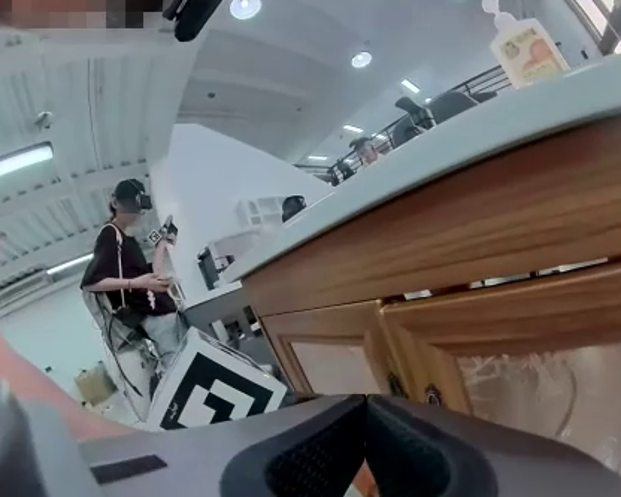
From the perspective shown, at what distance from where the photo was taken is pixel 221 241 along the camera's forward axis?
68.72 inches

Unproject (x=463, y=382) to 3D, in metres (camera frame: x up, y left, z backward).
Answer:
(-0.110, -0.122, -0.135)

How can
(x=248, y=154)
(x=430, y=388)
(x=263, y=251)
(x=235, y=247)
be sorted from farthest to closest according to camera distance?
(x=248, y=154), (x=235, y=247), (x=263, y=251), (x=430, y=388)

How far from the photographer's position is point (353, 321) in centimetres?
21.7

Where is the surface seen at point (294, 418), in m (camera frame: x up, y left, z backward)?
(-0.064, 0.009, -0.072)

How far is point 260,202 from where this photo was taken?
416.2 cm

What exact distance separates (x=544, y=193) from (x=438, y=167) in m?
0.062

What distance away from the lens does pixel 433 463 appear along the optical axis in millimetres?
43

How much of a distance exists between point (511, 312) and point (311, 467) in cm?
14.1

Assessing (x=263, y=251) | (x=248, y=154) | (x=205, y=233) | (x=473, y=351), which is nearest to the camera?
(x=473, y=351)

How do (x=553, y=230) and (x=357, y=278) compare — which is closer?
(x=553, y=230)

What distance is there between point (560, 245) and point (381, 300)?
0.141 m

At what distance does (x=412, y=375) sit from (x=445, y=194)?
16.1cm

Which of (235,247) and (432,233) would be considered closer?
(432,233)

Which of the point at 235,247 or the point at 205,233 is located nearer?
the point at 235,247

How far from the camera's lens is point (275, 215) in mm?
4261

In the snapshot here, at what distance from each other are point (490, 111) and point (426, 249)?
0.316ft

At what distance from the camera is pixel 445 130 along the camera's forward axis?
0.104 meters

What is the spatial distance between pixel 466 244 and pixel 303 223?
138mm

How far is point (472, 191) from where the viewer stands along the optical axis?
0.368 feet

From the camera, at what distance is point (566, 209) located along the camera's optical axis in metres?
0.072

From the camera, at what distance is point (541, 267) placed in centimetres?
8.5

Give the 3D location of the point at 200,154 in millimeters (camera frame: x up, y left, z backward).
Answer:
(1566, 1845, -3655)
